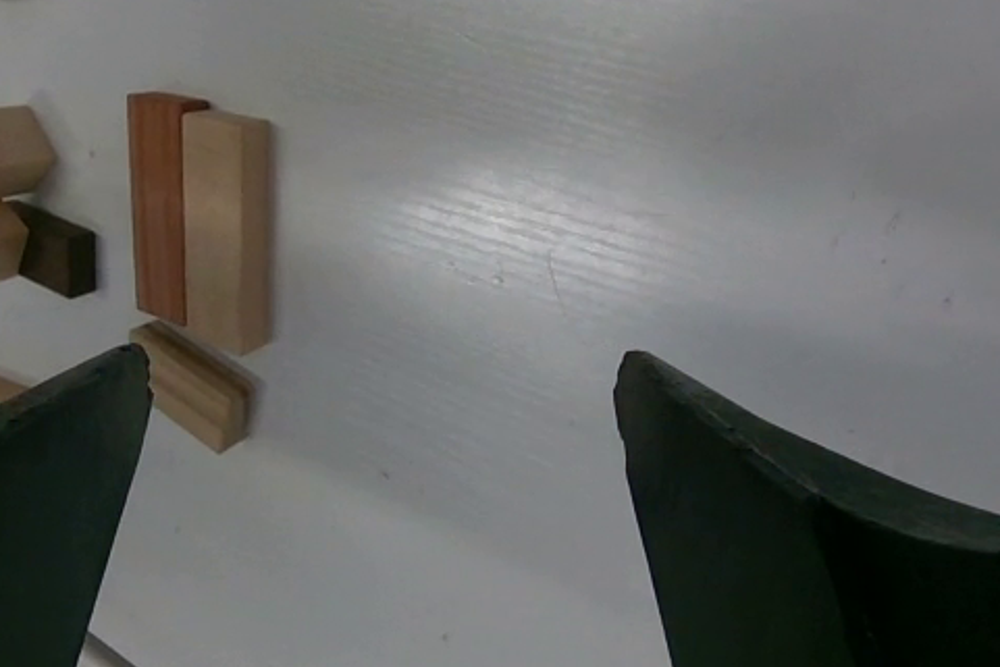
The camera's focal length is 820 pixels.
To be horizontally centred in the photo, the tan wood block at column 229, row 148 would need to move right.
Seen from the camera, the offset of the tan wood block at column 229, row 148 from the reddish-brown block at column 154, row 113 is 0.031 m to the right, 0.015 m down and 0.014 m back.
